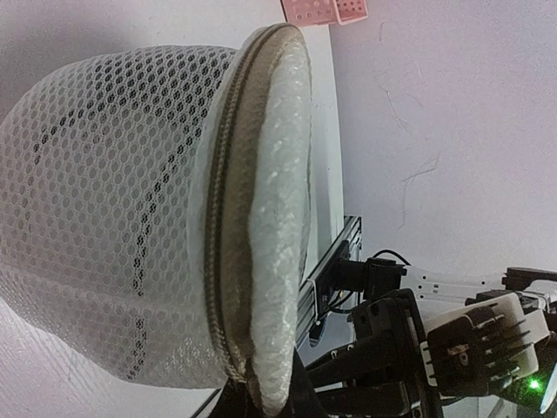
Question: How far off is the spot at <332, 33> from whoever took this picture, in centimeters? Tell me briefly.
Answer: Close to 59.8cm.

Question: Give me the depth of the spot at <96, 178>. Use centimeters. Tell me briefly.
Answer: Looks like 10.0cm.

Question: Is the camera closer to the spot at <284, 251> than to the spot at <205, 65>?
Answer: yes

Question: Estimate how far from the lens the spot at <207, 64> is. Use centimeters. Tell me briefly.
Answer: About 10.1cm from the camera.

Question: In three-dimensional space, how far apart are the spot at <205, 65> and the spot at <93, 263>, in centimeters? Tell me briefly.
Answer: Roughly 8.7cm.

Question: Which has the larger depth value, the spot at <93, 263> or the spot at <231, 126>? Tell me briefly.
Answer: The spot at <93, 263> is deeper.

